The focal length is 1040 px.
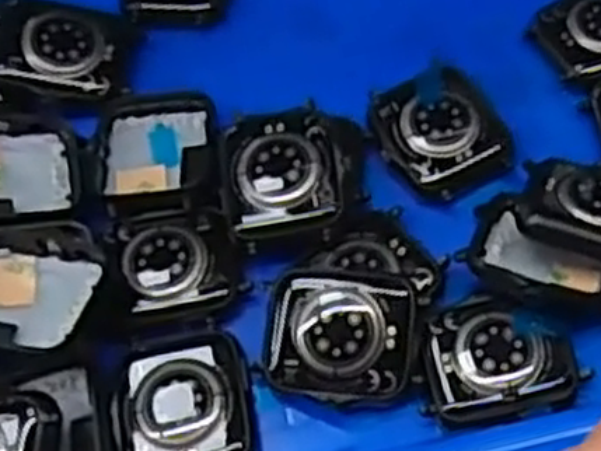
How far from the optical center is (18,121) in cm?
33.1

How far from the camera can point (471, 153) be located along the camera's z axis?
319 millimetres

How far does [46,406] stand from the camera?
0.280 m

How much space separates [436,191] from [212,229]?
0.068 meters

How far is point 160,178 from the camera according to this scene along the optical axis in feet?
1.085

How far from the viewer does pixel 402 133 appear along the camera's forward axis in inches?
12.73

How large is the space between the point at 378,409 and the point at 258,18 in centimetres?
14.9

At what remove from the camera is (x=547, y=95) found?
1.098 ft

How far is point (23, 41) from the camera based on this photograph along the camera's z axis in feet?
1.122

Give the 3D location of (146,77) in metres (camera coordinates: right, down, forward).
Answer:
(-0.049, -0.049, 0.349)

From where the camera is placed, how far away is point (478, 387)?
281mm

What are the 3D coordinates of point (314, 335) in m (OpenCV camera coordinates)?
(0.004, 0.030, 0.288)

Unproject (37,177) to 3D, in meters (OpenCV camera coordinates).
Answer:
(-0.078, -0.015, 0.327)

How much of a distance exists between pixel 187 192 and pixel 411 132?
0.071 metres

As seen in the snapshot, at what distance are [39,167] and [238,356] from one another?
0.287ft

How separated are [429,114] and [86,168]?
0.106 m

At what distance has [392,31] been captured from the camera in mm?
359
